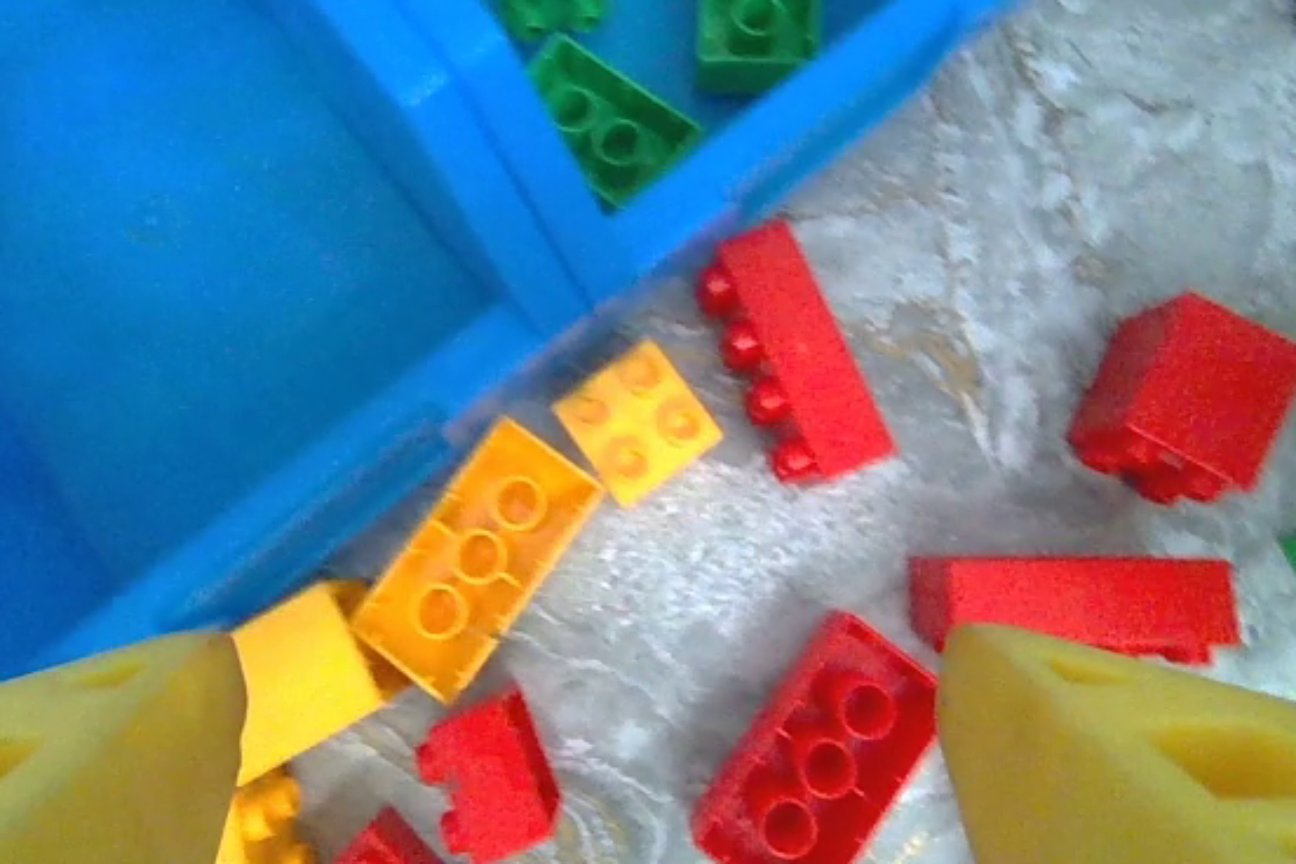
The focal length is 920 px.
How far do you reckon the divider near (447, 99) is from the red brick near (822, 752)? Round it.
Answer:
17 centimeters
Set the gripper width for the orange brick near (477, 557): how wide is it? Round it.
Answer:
3 centimeters
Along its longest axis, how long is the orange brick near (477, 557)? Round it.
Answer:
6 centimeters
